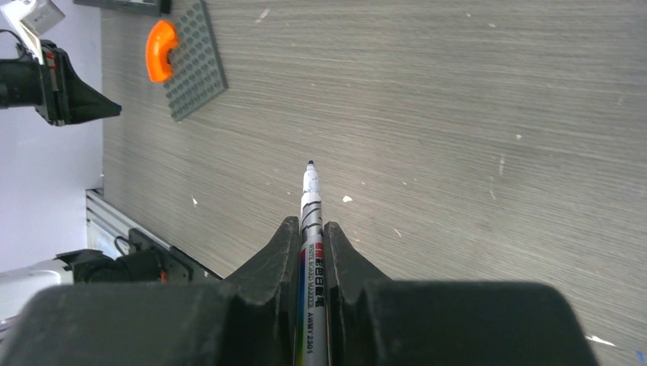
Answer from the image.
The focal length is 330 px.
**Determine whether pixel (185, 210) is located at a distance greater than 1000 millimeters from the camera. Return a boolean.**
false

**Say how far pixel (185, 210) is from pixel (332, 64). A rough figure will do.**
348 millimeters

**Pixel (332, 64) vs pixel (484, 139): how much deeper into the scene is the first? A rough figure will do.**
73 millimeters

